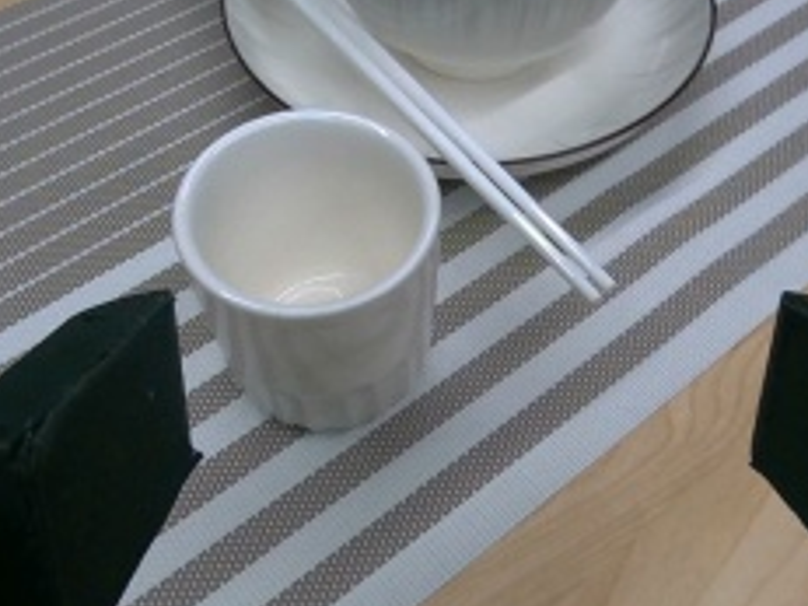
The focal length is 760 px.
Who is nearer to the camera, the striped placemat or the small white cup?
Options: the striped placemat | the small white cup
the small white cup
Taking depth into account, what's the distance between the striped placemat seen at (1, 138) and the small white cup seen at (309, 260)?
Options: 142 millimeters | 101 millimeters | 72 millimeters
142 millimeters
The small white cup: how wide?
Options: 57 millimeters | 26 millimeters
57 millimeters
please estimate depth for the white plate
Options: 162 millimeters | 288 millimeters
288 millimeters
